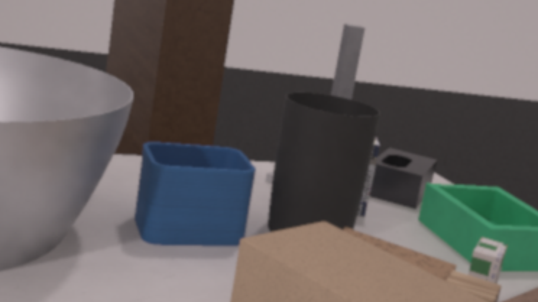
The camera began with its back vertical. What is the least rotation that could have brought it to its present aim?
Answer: 15°
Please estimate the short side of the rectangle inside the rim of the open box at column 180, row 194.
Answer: 6.0cm
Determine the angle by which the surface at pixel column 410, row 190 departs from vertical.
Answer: 1°
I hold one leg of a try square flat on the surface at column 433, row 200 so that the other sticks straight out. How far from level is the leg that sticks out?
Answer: 1°
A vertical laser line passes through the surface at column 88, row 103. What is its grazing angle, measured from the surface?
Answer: 13°
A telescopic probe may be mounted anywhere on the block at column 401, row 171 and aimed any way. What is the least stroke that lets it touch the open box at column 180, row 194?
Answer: 19.1cm
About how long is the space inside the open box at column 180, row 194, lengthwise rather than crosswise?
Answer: 7.7cm
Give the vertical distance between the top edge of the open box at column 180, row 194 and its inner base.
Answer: 6.1cm
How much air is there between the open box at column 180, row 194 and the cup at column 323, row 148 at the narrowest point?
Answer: 2.7cm
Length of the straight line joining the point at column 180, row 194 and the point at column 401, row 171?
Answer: 28.5cm
